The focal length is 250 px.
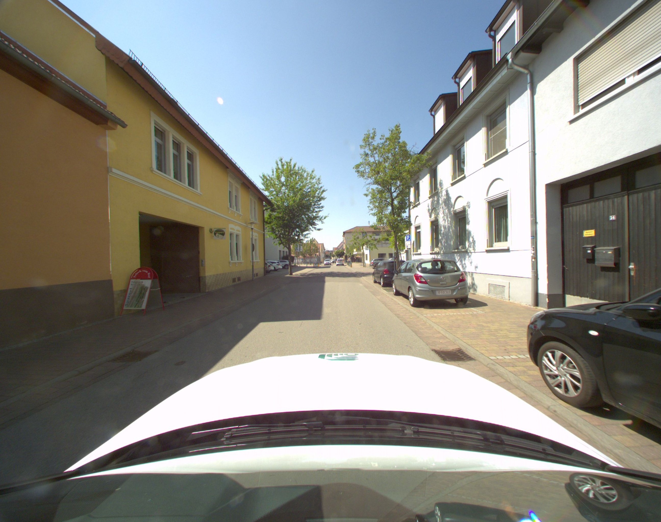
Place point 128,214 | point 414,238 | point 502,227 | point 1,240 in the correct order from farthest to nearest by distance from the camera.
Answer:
point 414,238 > point 502,227 > point 128,214 > point 1,240

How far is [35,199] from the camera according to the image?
205 inches

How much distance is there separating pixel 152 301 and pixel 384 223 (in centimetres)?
959

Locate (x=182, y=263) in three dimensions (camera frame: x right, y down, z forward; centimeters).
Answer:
(-769, 20, 1246)

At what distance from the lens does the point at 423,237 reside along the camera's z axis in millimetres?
15104

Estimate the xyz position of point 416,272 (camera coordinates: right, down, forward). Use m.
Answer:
(2.46, 0.39, 7.49)

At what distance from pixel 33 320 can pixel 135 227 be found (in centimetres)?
366

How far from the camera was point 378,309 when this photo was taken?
25.7 ft

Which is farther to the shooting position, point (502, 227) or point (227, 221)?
point (227, 221)

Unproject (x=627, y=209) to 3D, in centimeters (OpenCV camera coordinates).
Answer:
(617, -104, 523)

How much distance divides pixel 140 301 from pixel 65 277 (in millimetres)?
1996

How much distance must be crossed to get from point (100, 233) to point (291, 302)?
611cm

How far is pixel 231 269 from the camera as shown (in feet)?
51.8

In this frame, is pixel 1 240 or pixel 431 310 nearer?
pixel 1 240

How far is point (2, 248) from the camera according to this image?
4.67 meters

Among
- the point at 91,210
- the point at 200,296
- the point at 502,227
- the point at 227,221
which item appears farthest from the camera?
the point at 227,221

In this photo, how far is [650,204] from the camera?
4.83 meters

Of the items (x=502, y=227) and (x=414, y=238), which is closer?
(x=502, y=227)

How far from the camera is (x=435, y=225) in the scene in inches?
537

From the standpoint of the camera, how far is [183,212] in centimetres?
1075

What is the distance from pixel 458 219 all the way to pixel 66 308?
534 inches

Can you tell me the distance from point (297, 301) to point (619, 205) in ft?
31.2

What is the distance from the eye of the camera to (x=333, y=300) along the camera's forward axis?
9.77 metres
